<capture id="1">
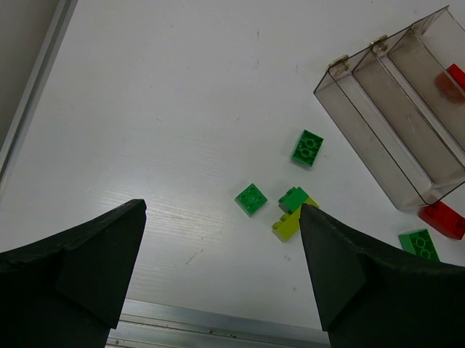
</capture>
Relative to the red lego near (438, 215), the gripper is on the left.
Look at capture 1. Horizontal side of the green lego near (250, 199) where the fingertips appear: left
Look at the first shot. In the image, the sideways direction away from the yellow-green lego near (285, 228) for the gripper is left.
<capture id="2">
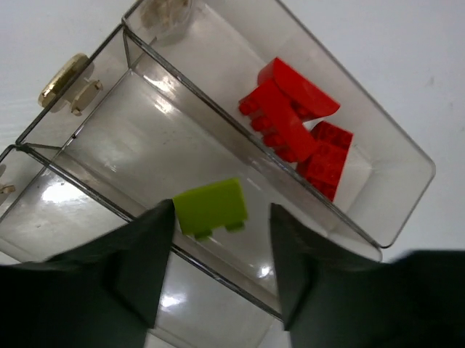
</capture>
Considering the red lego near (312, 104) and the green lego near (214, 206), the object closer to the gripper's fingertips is the green lego.
